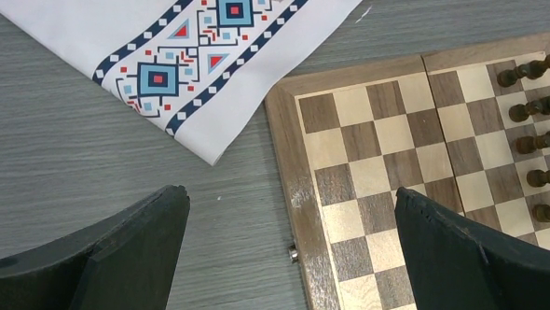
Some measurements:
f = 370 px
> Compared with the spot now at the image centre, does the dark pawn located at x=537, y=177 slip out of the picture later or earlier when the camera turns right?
later
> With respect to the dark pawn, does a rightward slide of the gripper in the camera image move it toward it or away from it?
toward it
